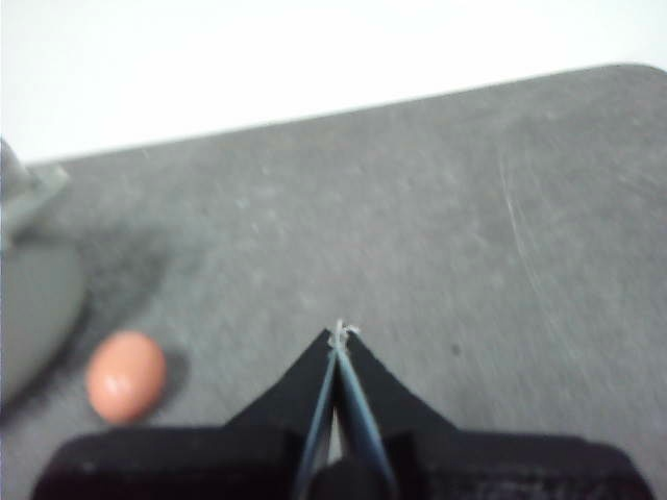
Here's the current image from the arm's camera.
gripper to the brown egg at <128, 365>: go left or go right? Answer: left
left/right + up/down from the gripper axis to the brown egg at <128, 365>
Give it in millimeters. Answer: left 127 millimeters, down 95 millimeters
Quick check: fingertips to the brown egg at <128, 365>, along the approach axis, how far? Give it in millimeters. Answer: 123 millimeters
